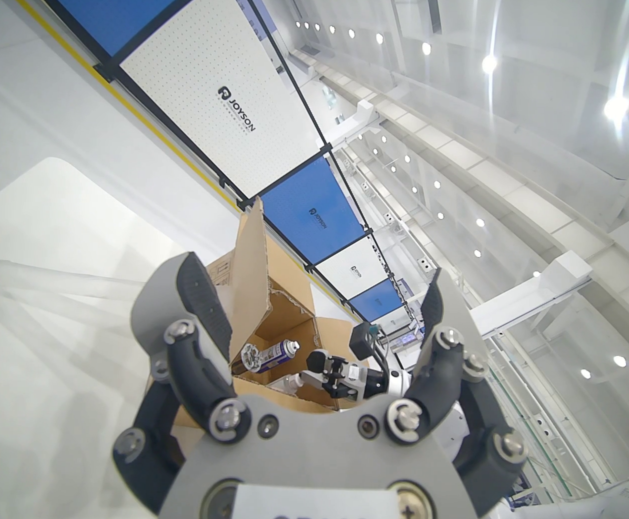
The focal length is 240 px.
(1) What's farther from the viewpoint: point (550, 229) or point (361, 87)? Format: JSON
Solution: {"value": "point (361, 87)"}
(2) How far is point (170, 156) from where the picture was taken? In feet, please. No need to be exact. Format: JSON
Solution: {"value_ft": 6}
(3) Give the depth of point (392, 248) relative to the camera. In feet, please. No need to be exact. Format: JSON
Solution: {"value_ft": 23}
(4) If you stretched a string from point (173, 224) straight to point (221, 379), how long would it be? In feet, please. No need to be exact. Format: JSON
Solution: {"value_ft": 6}
